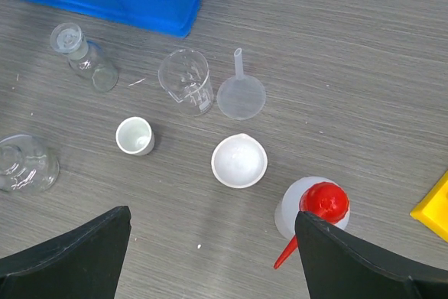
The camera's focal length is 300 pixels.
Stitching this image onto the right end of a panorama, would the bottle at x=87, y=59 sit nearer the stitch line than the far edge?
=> yes
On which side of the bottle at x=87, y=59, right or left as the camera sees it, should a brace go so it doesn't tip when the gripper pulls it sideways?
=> right
